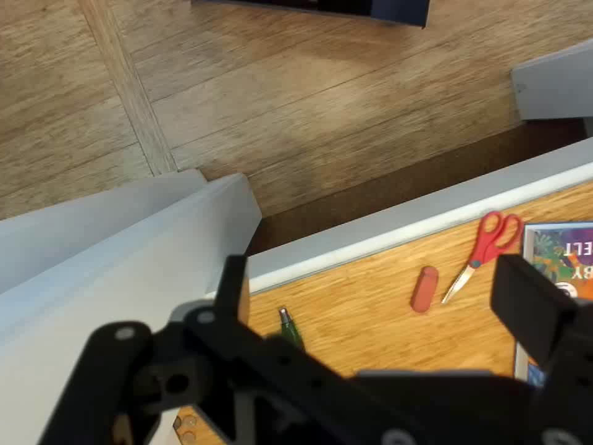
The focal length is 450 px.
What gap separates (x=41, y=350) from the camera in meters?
0.299

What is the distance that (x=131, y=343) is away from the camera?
0.104m

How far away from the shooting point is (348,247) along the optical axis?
0.566 meters

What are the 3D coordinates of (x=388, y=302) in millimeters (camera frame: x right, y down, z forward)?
(115, 100, 569)

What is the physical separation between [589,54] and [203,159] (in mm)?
937

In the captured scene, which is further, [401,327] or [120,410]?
[401,327]

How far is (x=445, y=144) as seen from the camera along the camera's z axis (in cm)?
126.8

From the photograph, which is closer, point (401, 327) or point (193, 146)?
point (401, 327)

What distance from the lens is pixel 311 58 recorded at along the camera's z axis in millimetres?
1227

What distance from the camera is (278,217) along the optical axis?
4.337 ft

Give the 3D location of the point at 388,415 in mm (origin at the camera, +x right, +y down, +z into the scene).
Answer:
(15, 32, 75)

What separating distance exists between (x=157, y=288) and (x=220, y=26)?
37.92 inches

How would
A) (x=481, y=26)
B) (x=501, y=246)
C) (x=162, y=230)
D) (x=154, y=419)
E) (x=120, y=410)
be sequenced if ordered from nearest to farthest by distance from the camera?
1. (x=120, y=410)
2. (x=154, y=419)
3. (x=162, y=230)
4. (x=501, y=246)
5. (x=481, y=26)

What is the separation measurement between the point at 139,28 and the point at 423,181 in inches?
34.60

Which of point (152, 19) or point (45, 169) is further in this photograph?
point (45, 169)

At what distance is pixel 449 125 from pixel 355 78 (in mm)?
288

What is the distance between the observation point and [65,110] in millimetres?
1275

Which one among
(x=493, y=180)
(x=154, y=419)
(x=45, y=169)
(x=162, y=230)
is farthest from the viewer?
(x=45, y=169)

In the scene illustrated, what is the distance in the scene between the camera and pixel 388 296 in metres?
0.568

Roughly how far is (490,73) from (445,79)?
0.116 m

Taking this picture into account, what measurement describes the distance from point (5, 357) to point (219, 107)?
1.072 m

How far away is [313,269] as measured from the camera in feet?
1.884

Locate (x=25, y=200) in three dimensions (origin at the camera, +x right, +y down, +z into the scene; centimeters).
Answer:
(-81.0, -6.6, 133.5)
